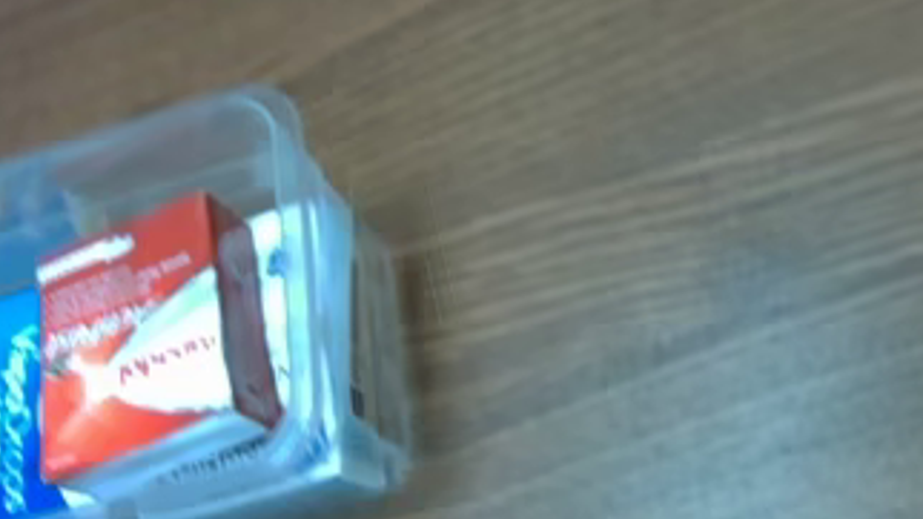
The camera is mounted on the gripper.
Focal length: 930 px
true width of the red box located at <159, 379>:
7.3cm
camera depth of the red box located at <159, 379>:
30.4cm
